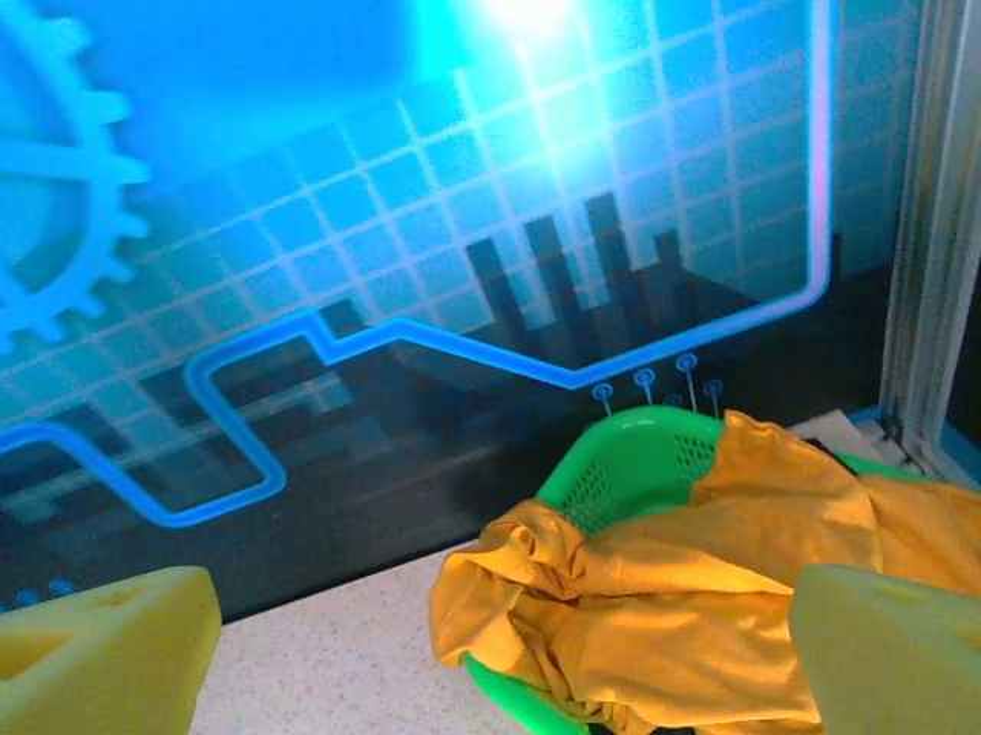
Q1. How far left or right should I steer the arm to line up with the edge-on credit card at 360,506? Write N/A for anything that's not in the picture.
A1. N/A

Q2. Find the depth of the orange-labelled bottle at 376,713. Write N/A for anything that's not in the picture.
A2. N/A

